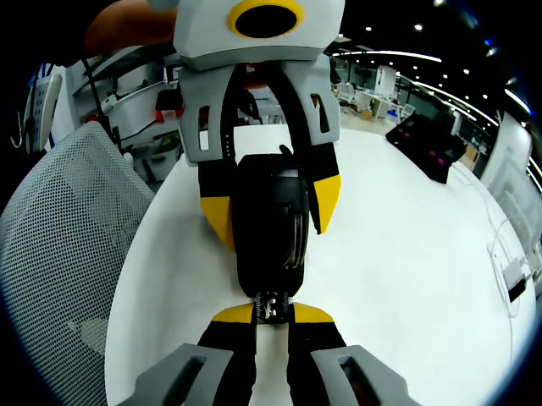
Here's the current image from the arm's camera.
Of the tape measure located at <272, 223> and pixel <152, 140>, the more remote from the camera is pixel <152, 140>.
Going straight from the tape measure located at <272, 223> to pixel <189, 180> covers twenty-one centimetres.
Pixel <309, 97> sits nine centimetres from the camera.
